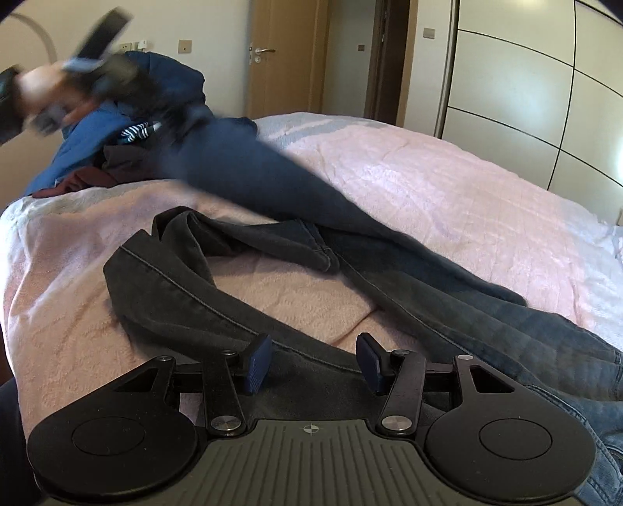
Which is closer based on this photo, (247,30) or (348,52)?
(247,30)

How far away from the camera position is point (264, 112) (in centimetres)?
171.9

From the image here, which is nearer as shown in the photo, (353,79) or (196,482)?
(196,482)

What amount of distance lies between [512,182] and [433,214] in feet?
1.943

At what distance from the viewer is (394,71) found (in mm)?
2282

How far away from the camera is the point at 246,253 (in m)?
0.324

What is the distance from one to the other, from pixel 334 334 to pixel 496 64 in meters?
2.021

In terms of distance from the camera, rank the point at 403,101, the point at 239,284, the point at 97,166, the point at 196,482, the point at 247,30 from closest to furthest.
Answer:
the point at 196,482 → the point at 239,284 → the point at 97,166 → the point at 247,30 → the point at 403,101

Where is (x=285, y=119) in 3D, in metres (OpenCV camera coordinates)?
(-0.078, -0.539, 0.952)

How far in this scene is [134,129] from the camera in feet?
1.553

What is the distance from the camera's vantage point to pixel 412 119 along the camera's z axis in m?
1.710

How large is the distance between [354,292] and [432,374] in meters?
0.219

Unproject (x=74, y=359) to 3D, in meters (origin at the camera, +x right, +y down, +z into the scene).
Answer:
(-0.198, 0.080, 0.173)

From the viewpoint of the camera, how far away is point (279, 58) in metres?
1.542

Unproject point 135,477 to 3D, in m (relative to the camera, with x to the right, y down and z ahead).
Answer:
(-0.032, 0.039, 0.034)

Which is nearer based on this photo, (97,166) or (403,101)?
(97,166)

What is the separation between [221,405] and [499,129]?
2.062 metres

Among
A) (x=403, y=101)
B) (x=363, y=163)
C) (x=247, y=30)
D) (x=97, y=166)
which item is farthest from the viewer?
(x=403, y=101)

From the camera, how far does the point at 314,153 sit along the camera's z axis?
0.708m

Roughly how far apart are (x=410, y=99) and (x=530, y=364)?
77.47 inches

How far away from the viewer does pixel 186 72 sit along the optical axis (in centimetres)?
53.2

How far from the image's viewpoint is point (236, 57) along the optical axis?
1378 millimetres

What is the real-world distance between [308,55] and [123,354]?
7.241ft
